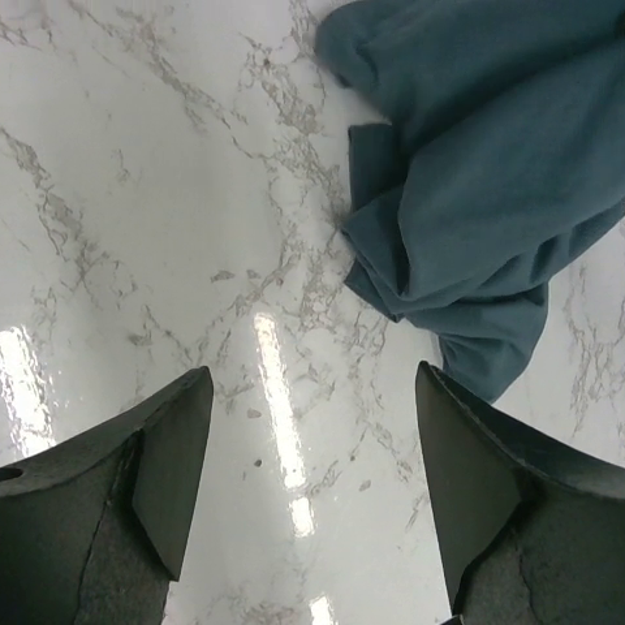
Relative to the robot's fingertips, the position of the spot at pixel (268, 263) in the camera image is higher.
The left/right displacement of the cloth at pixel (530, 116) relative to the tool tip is 12.3 centimeters right.
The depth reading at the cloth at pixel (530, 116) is 28.6 centimeters.
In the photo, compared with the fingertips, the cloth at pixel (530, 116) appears higher.
